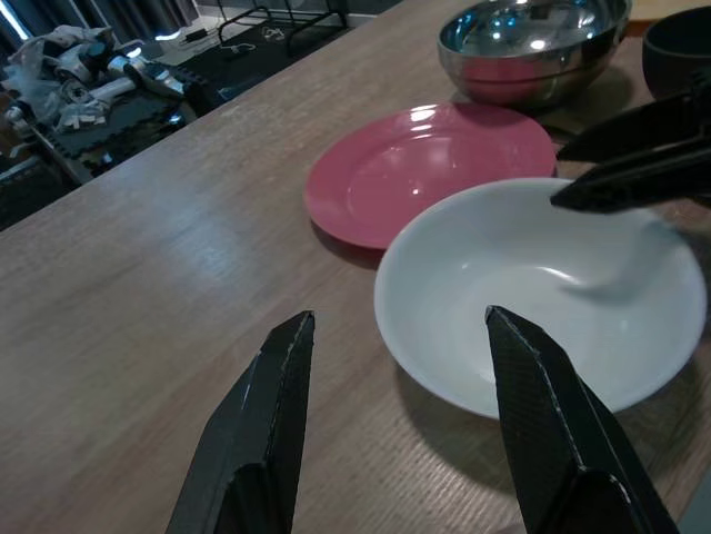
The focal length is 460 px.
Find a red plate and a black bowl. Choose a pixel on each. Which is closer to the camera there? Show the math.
Red plate: at (420, 155), depth ≈ 41.0 cm
Black bowl: at (664, 66), depth ≈ 33.9 cm
Compare the depths: 33.9 < 41.0
Closer: black bowl
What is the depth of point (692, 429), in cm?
20.7
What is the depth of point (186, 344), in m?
0.325
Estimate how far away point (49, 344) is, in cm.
36.5
